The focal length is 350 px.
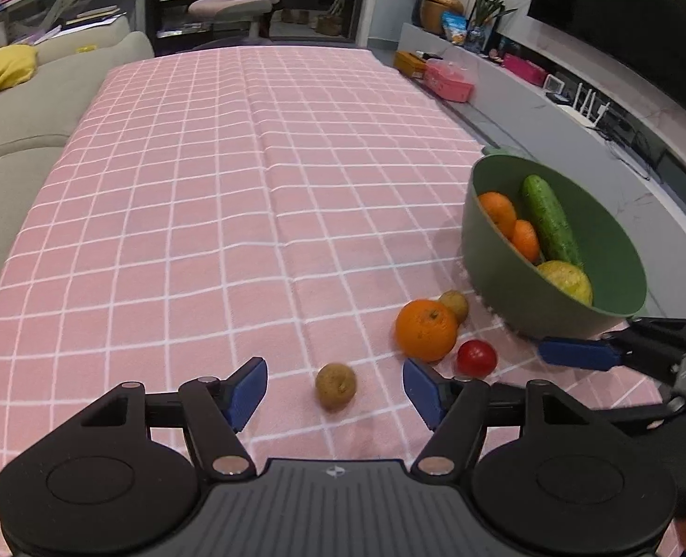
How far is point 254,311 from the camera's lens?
244 millimetres

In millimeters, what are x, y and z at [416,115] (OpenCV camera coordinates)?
(123, -270, 528)

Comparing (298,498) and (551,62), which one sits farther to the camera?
(551,62)

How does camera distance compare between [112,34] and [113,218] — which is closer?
[113,218]

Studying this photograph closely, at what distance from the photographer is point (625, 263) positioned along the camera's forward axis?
10.36 inches

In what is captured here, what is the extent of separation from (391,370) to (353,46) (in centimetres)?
294.9

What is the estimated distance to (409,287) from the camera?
284 millimetres

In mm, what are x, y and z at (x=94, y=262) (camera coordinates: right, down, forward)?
(-214, -14, 247)

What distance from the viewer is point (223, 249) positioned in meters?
0.277

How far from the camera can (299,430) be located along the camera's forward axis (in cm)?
19.6

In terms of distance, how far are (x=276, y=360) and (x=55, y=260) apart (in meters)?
0.232

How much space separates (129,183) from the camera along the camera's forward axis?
0.318 m

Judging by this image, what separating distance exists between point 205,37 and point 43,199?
2302 mm

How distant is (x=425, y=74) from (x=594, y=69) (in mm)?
1062

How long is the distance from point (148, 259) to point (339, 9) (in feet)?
11.769

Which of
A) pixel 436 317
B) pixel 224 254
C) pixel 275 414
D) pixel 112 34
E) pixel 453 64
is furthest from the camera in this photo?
pixel 453 64

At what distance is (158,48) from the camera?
179.9 centimetres

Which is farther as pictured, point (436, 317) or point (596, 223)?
point (596, 223)

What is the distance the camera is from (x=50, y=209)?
0.278 meters

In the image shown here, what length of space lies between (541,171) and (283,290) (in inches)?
11.36

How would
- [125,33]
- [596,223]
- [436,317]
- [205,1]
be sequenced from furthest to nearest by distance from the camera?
[205,1]
[125,33]
[596,223]
[436,317]

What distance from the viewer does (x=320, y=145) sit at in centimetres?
40.8

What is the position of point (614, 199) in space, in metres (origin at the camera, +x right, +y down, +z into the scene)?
(1.163, -0.338, 1.136)
